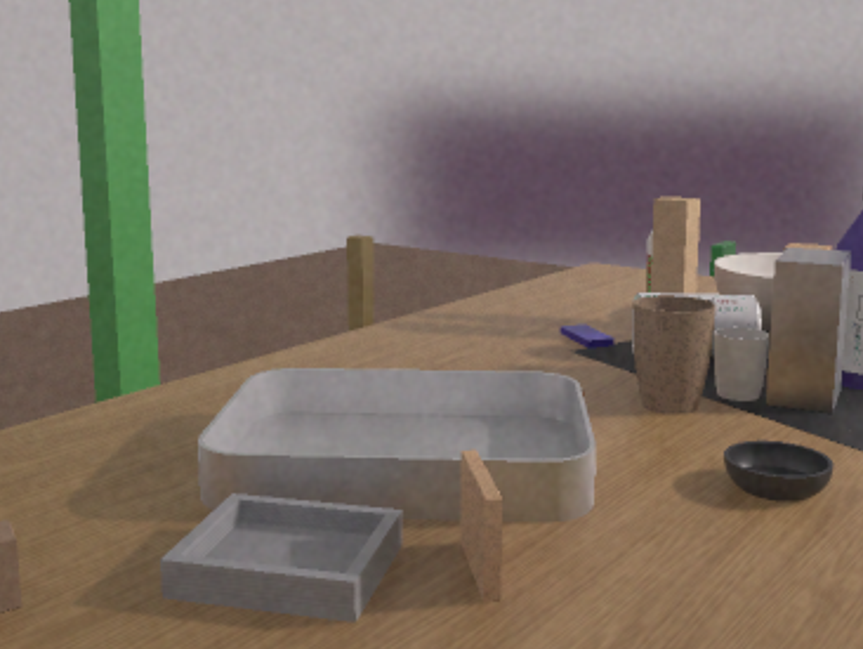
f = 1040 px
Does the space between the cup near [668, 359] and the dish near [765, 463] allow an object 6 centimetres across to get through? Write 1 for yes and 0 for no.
1
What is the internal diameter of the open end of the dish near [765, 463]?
7 centimetres.
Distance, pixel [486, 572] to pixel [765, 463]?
29 centimetres.
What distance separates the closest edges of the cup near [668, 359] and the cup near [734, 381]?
2 centimetres.
